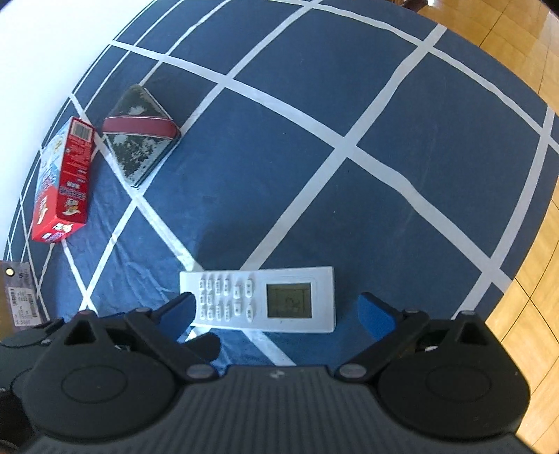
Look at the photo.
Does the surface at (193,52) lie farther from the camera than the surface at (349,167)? yes
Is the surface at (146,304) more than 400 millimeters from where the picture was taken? no
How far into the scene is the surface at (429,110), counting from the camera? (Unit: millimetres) 168
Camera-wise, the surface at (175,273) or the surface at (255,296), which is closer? surface at (255,296)
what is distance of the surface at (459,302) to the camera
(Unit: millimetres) 145
